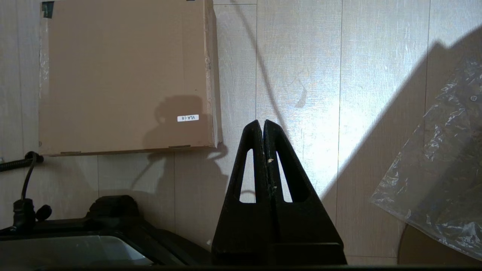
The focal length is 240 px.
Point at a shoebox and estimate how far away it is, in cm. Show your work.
Location: (124, 75)
Endpoints: (48, 78), (213, 72)
Apparent size = √((213 − 48)² + (78 − 72)²) = 165 px
Actual size ≈ 34.0 cm
Depth = focal length × actual size ÷ apparent size = 240 × 34.0 ÷ 165 = 49.5 cm
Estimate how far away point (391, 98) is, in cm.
65.6
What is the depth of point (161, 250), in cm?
40.0
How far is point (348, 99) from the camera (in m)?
0.663
